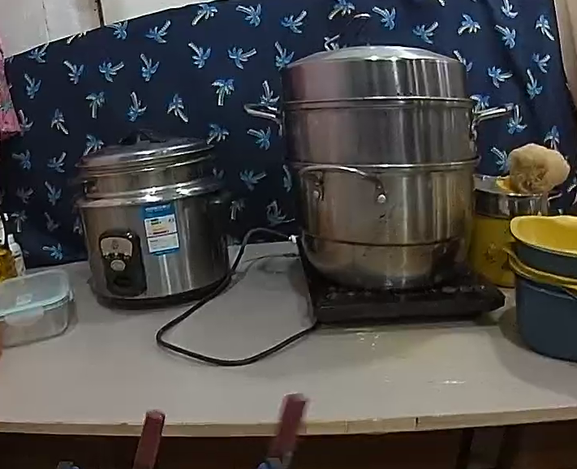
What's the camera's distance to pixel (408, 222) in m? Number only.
0.655

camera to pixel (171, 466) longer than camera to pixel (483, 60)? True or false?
false

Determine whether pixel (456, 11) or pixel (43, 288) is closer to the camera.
pixel (43, 288)

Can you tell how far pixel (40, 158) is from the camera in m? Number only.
1.028

